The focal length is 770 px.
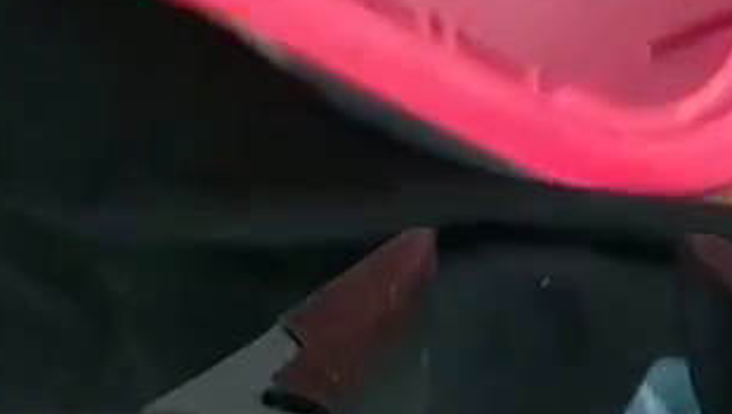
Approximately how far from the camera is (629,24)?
1.076ft

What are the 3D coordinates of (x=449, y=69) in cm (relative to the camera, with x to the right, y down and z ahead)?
(2.1, -3.4, 18.7)

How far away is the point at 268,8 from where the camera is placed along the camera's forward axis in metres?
0.192

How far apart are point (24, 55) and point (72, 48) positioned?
2.3cm

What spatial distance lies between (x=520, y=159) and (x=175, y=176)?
234mm

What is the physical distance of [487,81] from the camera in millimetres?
186

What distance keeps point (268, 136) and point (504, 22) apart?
0.125 meters

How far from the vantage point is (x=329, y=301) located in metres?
0.082

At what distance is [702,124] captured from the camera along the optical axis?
0.570ft

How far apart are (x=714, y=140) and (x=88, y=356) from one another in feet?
1.055

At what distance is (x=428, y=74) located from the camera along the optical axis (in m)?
0.187

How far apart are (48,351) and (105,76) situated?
135mm

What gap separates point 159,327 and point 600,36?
0.248 m

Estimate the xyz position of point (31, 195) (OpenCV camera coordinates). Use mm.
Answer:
(-158, -7, 394)

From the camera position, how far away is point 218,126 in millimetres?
382

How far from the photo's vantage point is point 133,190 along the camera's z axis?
0.386 meters

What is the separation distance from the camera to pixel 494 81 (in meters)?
0.186

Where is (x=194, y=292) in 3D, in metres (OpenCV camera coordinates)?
(-0.078, 0.039, 0.380)
